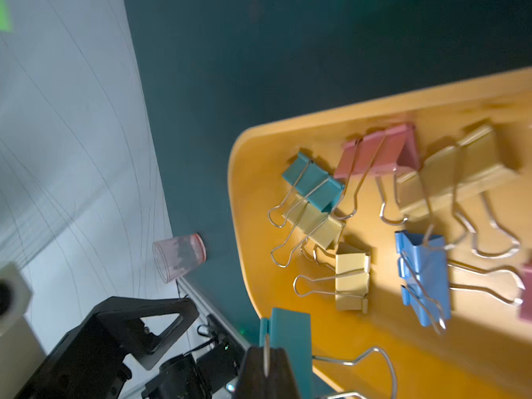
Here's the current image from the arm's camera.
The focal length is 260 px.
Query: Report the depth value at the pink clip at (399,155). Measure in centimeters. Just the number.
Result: 15.2
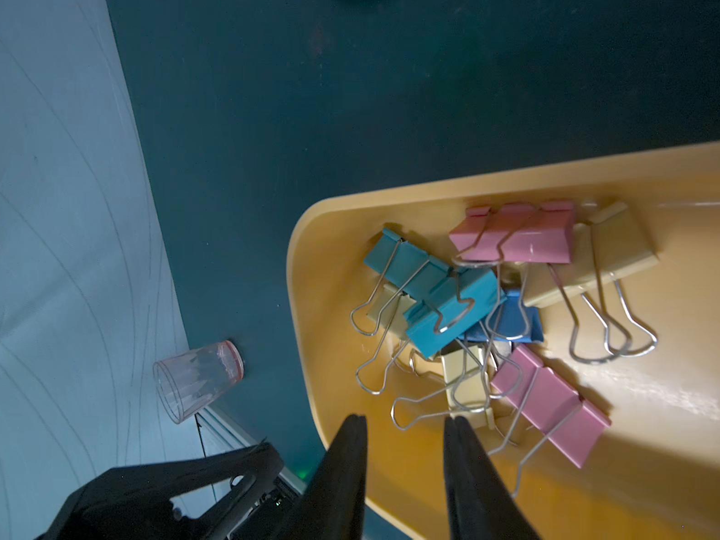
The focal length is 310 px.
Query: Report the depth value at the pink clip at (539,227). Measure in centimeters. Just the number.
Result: 13.0
